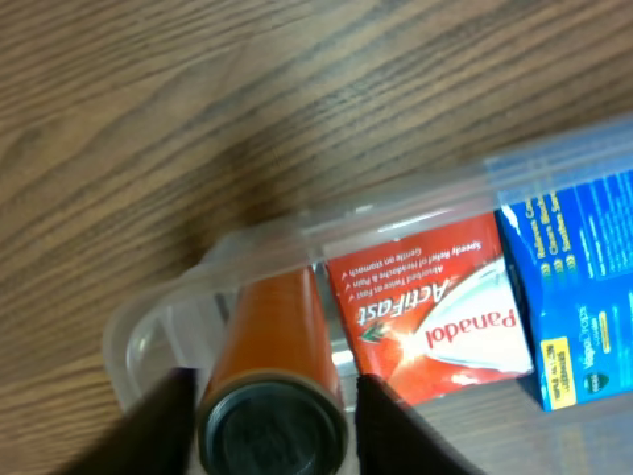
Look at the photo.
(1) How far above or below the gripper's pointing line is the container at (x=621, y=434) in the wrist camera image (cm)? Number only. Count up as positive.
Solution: -12.3
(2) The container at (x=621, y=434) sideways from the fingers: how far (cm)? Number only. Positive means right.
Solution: +18.8
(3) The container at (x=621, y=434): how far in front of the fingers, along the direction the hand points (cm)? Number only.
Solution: 8.8
